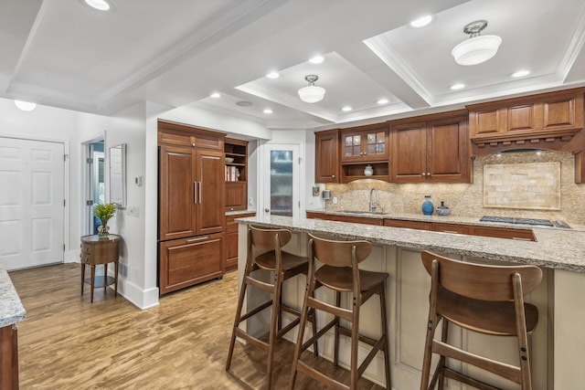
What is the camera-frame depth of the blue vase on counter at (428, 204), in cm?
429.3
